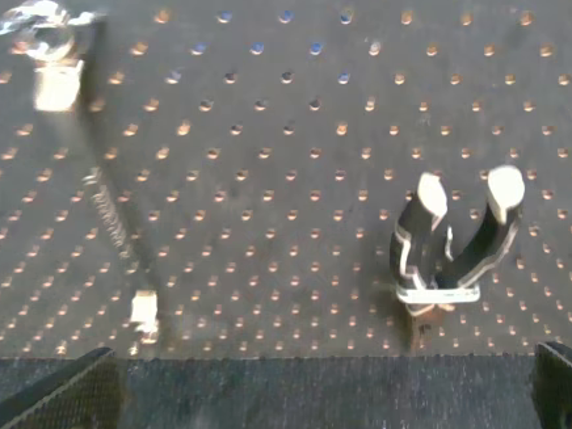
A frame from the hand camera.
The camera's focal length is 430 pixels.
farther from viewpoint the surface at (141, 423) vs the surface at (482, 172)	the surface at (141, 423)
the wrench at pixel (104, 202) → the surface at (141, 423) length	15.2 centimeters
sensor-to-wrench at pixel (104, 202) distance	23.4 centimeters
